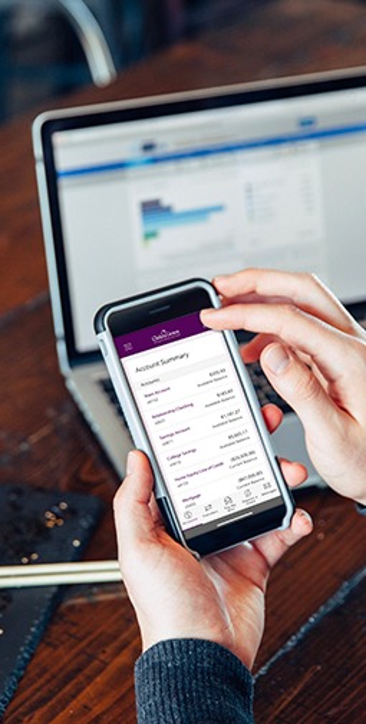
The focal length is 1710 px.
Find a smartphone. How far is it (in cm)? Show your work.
Position in the image: (193, 417)
Edges: (144, 294), (241, 541)
Span in the image = √((241 − 144)² + (541 − 294)²) = 265 px
Real span ≈ 14.2 cm
Depth = focal length × real span / span in the image = 1710 × 14.2 / 265 = 91.6 cm
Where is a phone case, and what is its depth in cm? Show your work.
Position in the image: (132, 406)
Edges: (124, 300), (282, 526)
Span in the image = √((282 − 124)² + (526 − 300)²) = 276 px
Real span ≈ 14.8 cm
Depth = focal length × real span / span in the image = 1710 × 14.8 / 276 = 91.7 cm
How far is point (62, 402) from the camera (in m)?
1.133
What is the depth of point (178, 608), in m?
0.863
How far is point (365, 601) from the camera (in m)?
0.945
